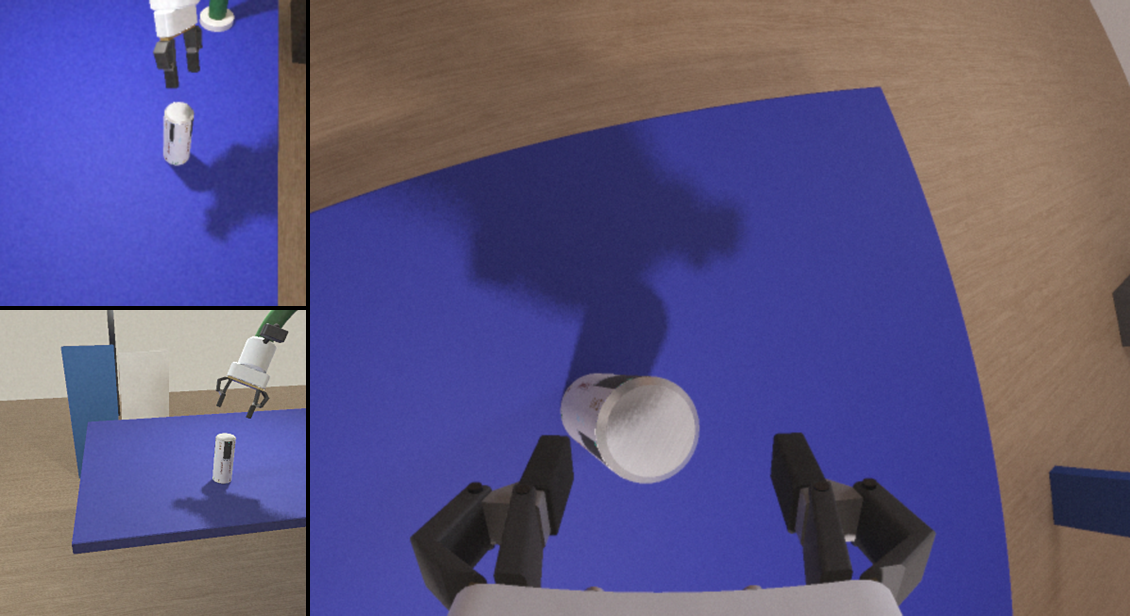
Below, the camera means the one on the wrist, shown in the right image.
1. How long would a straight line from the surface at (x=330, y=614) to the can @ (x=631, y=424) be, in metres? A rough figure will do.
0.29 metres
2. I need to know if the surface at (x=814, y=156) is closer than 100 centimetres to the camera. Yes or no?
Yes
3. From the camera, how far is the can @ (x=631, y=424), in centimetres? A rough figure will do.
24 centimetres
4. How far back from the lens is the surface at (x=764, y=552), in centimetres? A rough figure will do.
41 centimetres
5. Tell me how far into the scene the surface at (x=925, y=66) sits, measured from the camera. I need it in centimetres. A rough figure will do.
170 centimetres
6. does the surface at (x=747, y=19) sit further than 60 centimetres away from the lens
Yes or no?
Yes
